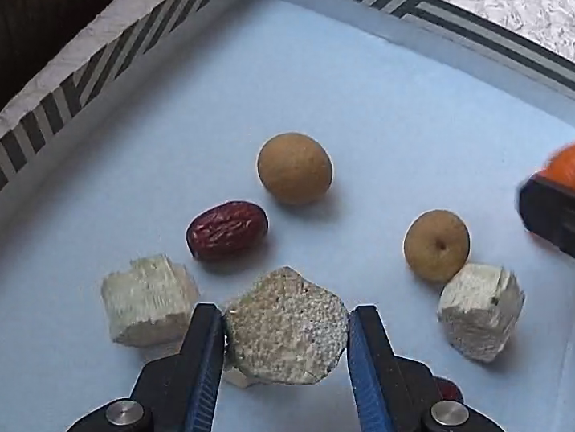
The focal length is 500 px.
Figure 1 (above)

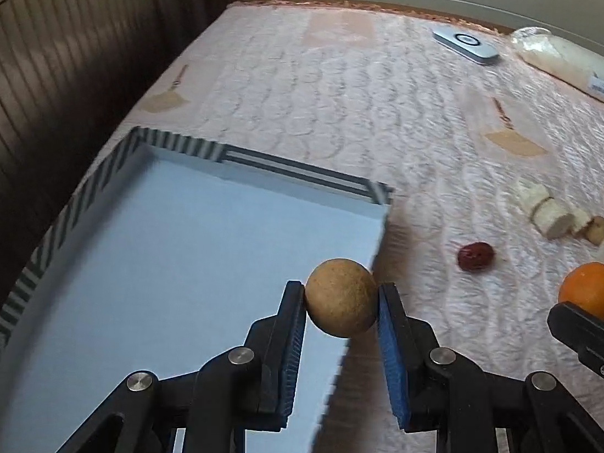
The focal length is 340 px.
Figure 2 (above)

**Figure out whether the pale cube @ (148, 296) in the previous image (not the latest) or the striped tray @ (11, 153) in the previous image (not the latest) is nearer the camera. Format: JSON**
{"value": "pale cube"}

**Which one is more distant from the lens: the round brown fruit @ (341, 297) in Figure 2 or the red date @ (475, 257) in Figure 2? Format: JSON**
{"value": "red date"}

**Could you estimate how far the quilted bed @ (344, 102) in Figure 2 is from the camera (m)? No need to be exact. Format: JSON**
{"value_m": 0.33}

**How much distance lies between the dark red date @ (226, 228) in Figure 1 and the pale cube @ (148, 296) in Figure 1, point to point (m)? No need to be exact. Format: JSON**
{"value_m": 0.04}

